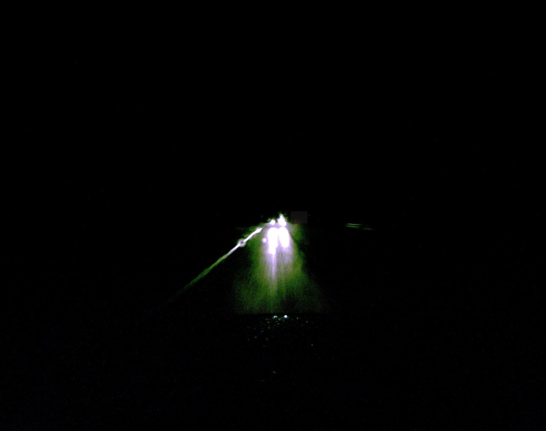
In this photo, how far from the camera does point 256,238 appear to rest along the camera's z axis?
1484cm

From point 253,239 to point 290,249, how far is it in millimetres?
4821

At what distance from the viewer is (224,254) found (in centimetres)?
778

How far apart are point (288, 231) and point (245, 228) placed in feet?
15.9

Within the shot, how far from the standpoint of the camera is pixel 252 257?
26.3 ft

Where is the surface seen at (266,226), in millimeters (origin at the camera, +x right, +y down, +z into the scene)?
(-1188, 1428, 30083)

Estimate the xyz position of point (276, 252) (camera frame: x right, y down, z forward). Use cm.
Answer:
(11, 162, 902)

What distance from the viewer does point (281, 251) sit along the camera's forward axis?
899 centimetres

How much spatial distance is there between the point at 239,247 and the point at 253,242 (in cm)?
205

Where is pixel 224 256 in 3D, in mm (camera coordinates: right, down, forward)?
(-1999, 1561, 7718)

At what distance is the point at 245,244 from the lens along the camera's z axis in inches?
455

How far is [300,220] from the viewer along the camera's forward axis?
40.7 meters

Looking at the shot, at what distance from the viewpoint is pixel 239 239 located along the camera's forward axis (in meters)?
12.4

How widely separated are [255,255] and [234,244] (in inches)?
87.1

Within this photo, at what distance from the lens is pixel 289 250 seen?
372 inches

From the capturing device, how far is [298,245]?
1069 cm
